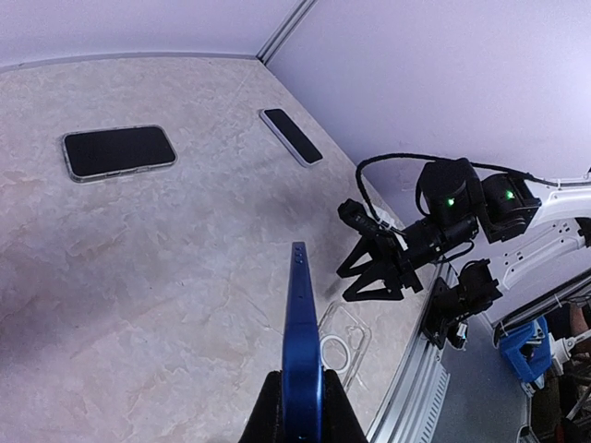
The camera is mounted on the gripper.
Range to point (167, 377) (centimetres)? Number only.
26.9
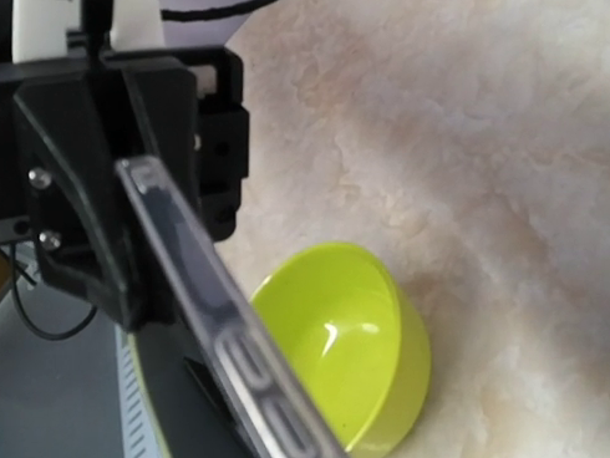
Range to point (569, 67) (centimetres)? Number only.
30.9
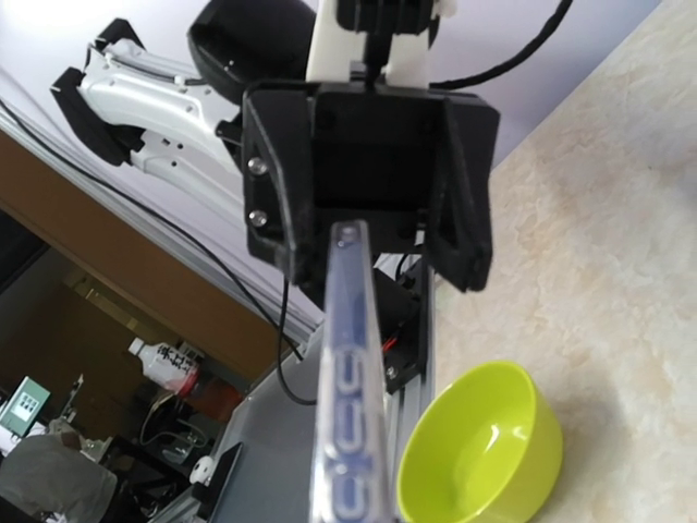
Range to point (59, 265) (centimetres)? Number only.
548.4
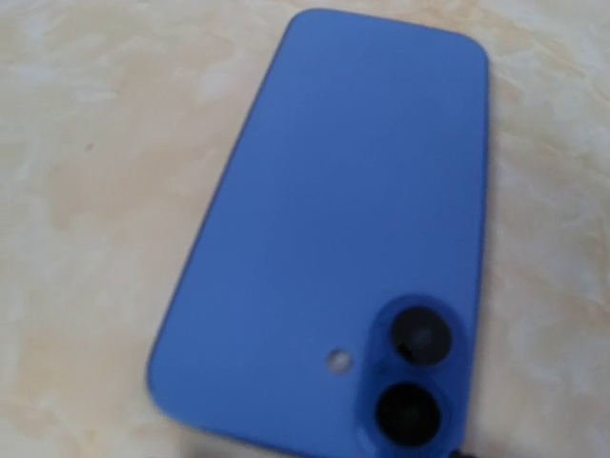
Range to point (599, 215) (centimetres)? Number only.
13.1
